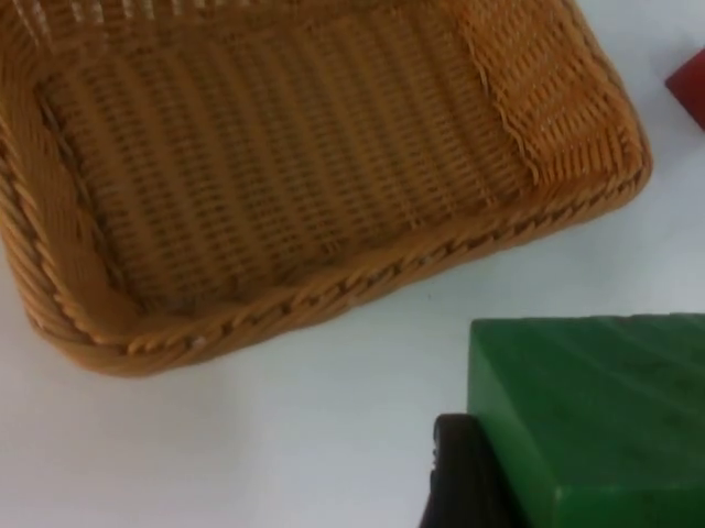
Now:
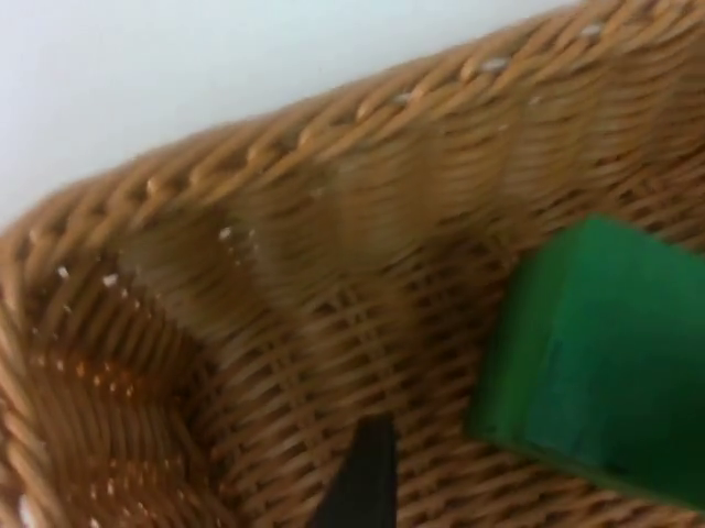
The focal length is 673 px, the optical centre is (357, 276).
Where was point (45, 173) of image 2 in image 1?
out of view
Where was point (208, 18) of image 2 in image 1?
out of view
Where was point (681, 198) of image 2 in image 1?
[337, 37]
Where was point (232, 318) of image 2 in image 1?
[76, 51]
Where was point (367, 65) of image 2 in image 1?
out of view
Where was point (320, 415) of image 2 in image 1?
[125, 112]
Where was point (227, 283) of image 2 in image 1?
[74, 21]
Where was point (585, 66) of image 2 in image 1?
out of view
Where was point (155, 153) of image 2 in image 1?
out of view
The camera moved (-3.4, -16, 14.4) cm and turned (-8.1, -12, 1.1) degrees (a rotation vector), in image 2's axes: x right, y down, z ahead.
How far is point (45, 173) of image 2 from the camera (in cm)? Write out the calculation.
Same point in image 1: out of view, so can't triangulate
Estimated depth ~ 19.8 cm
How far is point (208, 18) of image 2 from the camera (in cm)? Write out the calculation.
Same point in image 1: out of view, so can't triangulate
Estimated depth ~ 21.0 cm
